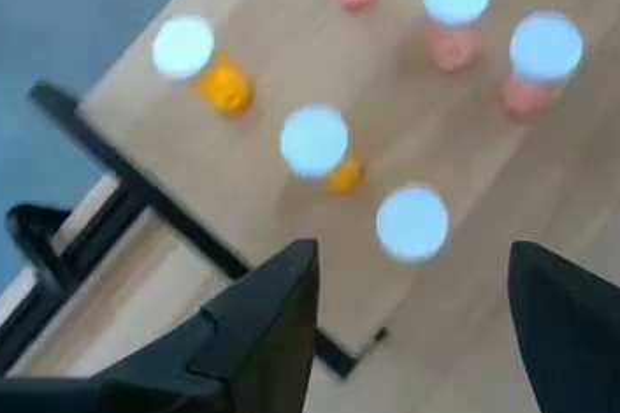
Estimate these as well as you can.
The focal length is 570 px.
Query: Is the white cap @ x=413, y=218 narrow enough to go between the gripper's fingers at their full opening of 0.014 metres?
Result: nope
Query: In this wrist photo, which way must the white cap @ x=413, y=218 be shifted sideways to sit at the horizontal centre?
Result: left
